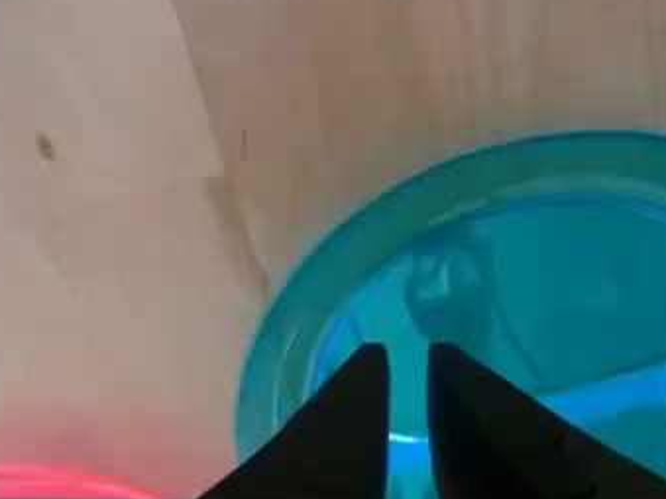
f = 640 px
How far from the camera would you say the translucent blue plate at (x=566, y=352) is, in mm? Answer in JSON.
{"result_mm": 156}
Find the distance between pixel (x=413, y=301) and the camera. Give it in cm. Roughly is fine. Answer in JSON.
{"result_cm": 15}
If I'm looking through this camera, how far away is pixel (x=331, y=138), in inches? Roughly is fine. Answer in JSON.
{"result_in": 6}
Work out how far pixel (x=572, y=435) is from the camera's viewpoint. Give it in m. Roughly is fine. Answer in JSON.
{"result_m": 0.07}
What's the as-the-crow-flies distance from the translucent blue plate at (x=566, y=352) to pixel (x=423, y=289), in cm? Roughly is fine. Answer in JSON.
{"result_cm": 4}
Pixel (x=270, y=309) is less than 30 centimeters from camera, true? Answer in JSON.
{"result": true}
